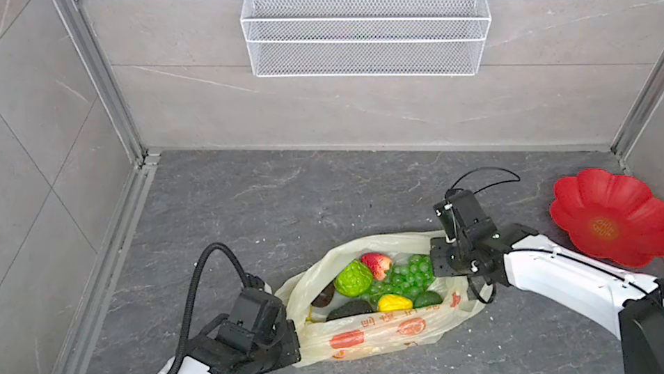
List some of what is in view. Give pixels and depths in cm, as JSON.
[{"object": "white wire mesh basket", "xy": [291, 35], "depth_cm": 90.2}]
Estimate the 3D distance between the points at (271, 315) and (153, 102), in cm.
69.3
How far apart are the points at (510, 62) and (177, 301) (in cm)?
83.9
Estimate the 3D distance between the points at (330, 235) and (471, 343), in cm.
35.8
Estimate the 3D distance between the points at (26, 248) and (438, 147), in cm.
88.0
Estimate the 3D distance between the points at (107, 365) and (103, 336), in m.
0.06
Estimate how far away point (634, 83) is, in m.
1.12
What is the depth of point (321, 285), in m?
0.89
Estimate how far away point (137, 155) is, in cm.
124.8
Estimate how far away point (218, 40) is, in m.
1.04
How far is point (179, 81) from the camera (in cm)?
111.2
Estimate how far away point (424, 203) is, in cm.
113.5
